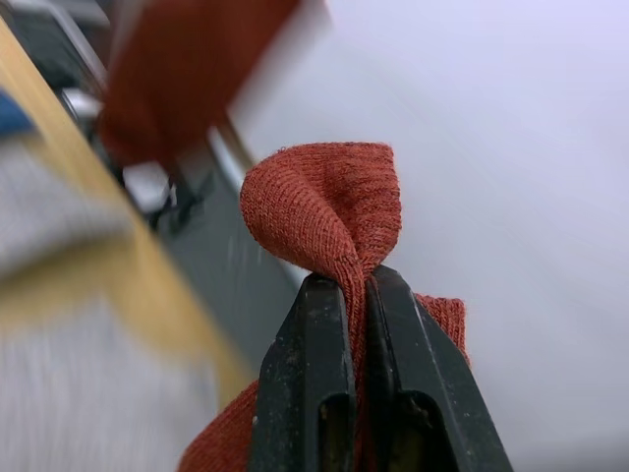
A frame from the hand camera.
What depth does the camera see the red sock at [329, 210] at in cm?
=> 10.0 centimeters
